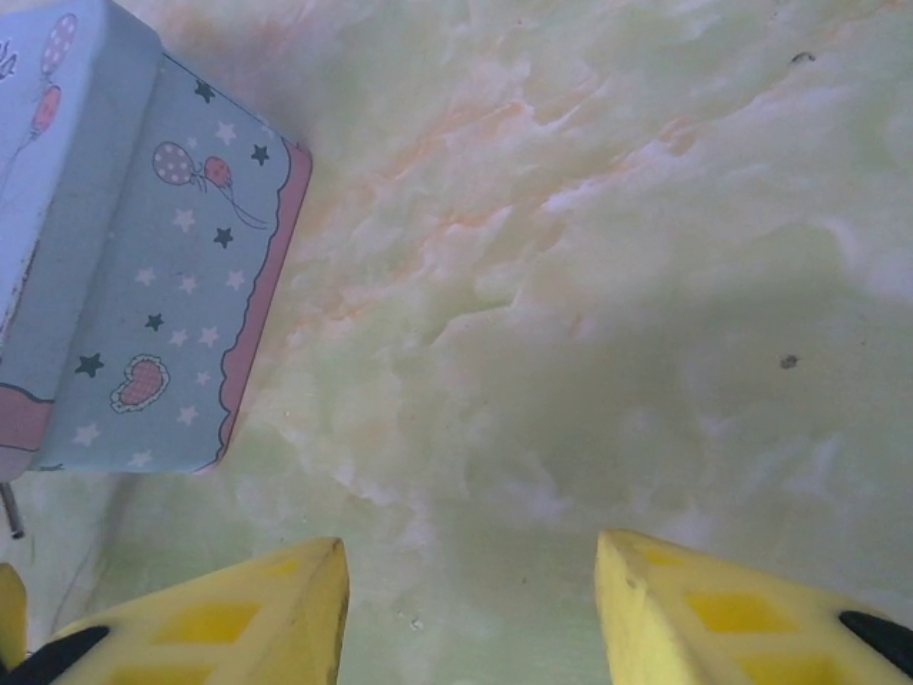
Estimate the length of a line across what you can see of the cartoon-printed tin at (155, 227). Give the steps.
Actual span ≈ 12.6 cm
Endpoints: (155, 36), (155, 470)
Span in pixels = 470 - 36 = 434 px
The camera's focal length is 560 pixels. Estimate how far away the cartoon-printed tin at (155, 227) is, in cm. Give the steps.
Distance from the camera = focal length × actual span / span in pixels = 560 × 12.6 / 434 = 16.3 cm
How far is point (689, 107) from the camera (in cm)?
13.9
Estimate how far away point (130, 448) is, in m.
0.164
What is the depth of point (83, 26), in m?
0.139
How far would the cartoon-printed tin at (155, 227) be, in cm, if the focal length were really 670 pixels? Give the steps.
Distance from the camera = focal length × actual span / span in pixels = 670 × 12.6 / 434 = 19.5 cm
